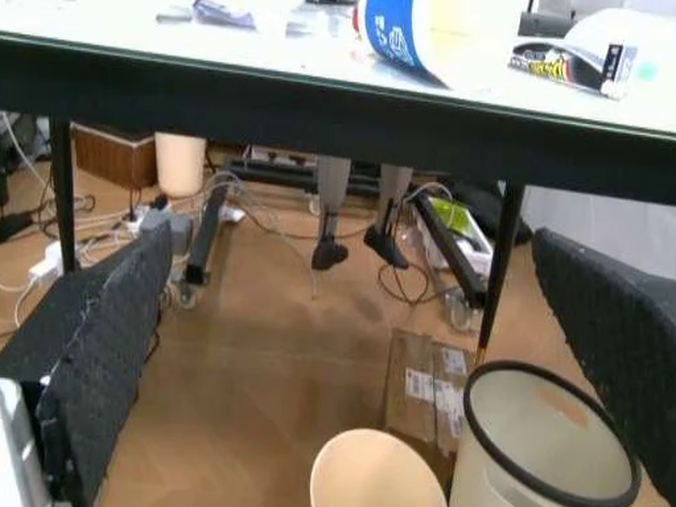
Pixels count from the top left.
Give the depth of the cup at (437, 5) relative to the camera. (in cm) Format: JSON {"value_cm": 30.6}
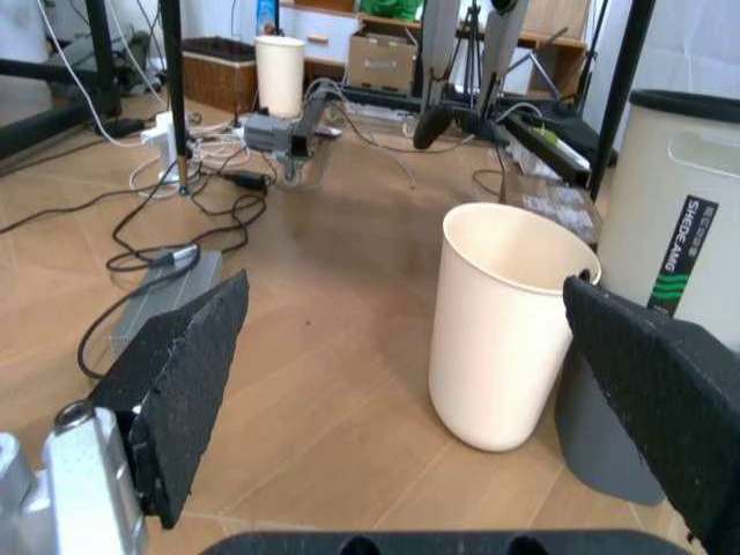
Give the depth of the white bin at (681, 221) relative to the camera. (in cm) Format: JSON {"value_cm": 41.8}
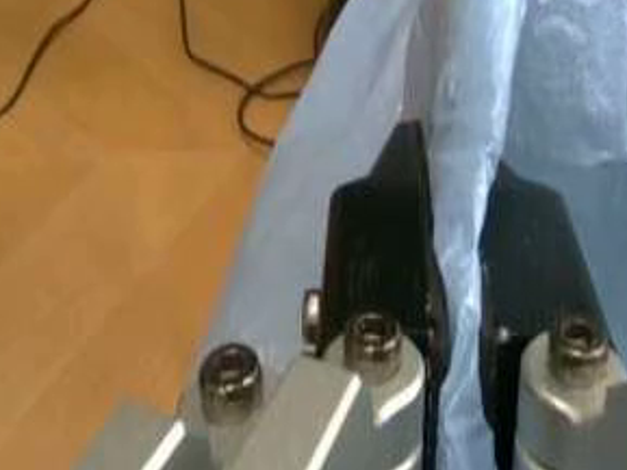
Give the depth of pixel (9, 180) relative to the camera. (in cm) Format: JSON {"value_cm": 99.0}
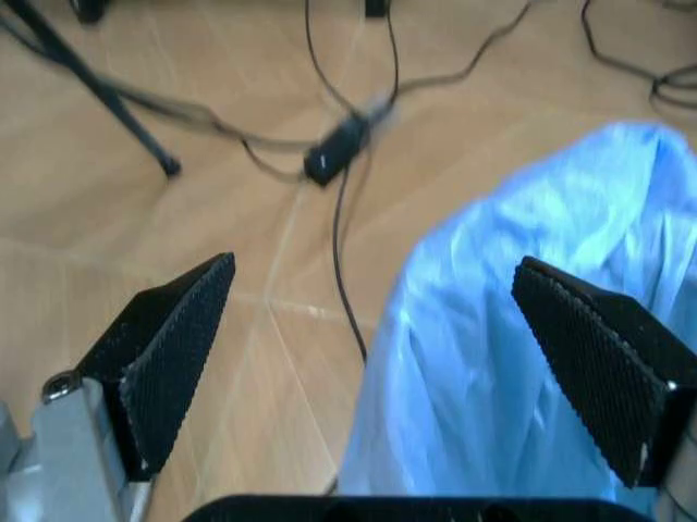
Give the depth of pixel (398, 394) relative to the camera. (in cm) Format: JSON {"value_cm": 18.0}
